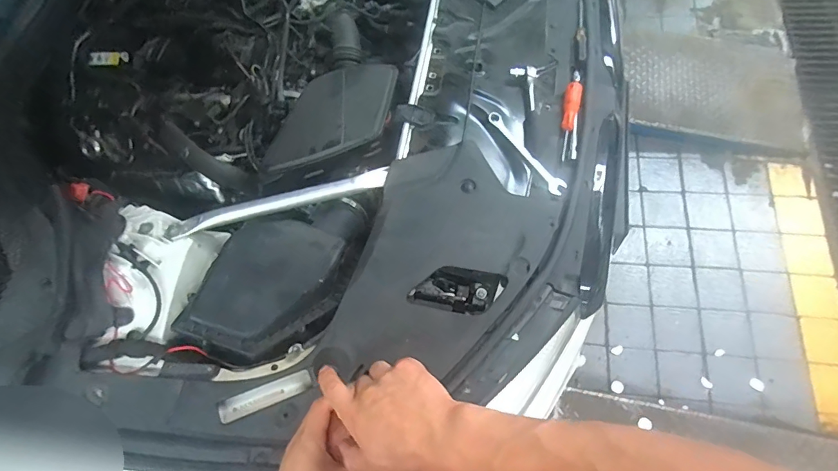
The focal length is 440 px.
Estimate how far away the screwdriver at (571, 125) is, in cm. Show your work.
Edges: (575, 78), (565, 161)
Physical size across the view ≈ 15.7 cm
Size in the image = √((575 − 565)² + (161 − 78)²) = 84 px
Distance = focal length × physical size ÷ size in the image = 440 × 15.7 ÷ 84 = 82.2 cm
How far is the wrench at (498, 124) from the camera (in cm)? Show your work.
Edges: (488, 116), (562, 192)
Physical size across the view ≈ 19.7 cm
Size in the image = √((562 − 488)² + (192 − 116)²) = 106 px
Distance = focal length × physical size ÷ size in the image = 440 × 19.7 ÷ 106 = 81.8 cm
